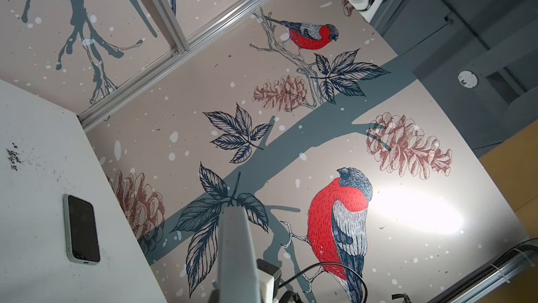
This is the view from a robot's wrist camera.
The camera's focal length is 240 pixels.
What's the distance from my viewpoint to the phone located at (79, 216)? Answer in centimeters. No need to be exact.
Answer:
54 cm
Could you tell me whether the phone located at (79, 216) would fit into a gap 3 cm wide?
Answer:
no
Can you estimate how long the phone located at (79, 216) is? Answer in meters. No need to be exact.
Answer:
0.15 m
